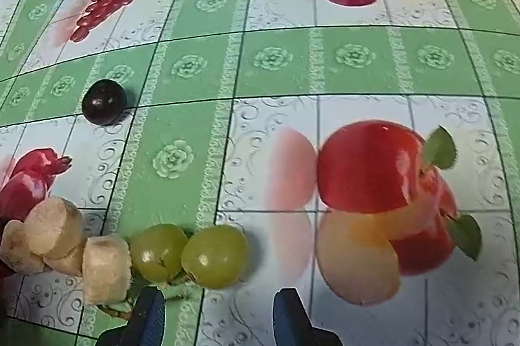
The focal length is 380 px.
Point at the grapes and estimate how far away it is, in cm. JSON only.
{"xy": [190, 253], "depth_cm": 15.2}
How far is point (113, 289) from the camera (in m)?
0.15
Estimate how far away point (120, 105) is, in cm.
21.6
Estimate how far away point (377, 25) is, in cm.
20.7
